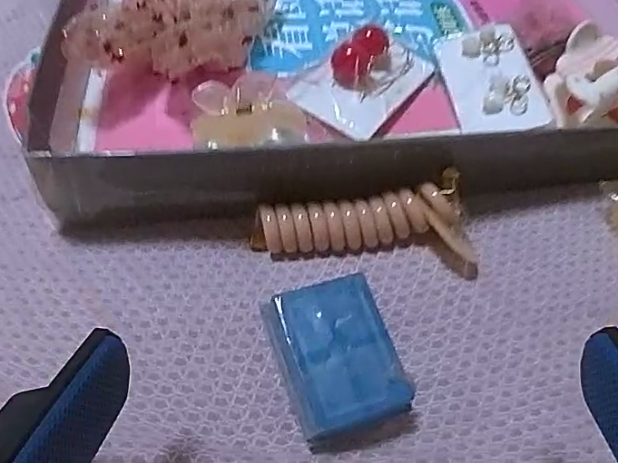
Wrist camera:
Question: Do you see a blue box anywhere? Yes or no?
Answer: Yes

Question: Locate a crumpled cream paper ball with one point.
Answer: Not in view

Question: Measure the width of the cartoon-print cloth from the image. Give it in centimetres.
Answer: No cartoon-print cloth in view

